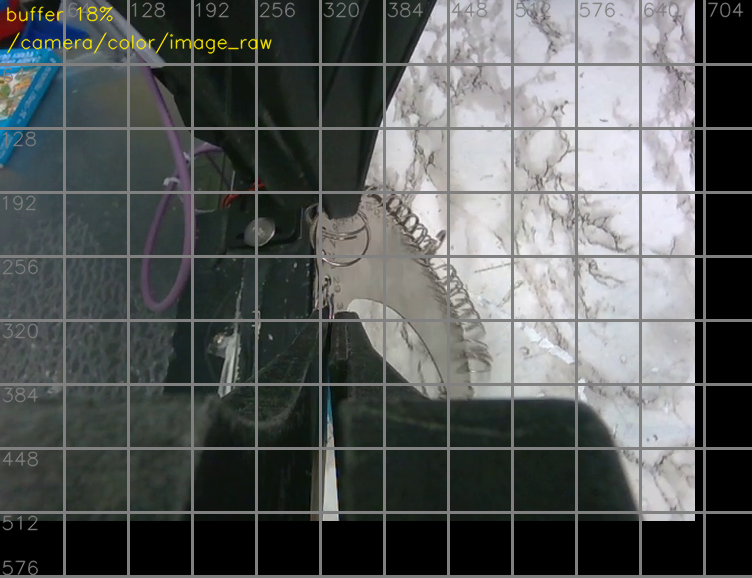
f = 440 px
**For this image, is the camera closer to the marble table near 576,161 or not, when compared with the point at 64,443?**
No

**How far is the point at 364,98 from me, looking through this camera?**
123 millimetres

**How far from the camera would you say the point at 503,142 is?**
372 millimetres

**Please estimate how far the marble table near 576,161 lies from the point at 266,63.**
320 millimetres

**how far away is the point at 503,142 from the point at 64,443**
390 millimetres

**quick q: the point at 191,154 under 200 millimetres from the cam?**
No

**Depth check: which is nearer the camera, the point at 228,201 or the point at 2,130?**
The point at 228,201

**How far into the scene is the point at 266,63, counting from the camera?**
94 millimetres

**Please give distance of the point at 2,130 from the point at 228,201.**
398 millimetres

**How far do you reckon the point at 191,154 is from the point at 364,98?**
403 millimetres

